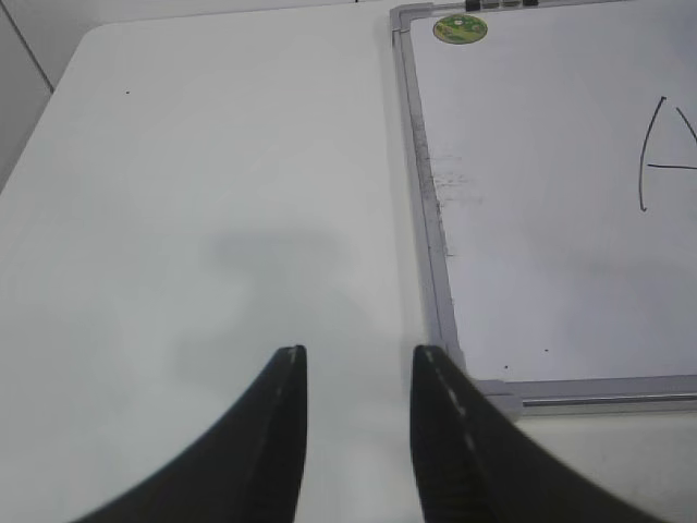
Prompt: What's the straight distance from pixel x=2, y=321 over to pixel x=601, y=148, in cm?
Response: Straight line: 47.1 centimeters.

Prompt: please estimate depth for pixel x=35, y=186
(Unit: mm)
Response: 475 millimeters, roughly.

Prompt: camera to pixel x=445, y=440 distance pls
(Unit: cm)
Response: Close to 8.7 centimeters.

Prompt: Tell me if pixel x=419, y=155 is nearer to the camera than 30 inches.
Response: yep

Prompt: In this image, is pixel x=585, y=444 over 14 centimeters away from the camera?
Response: yep

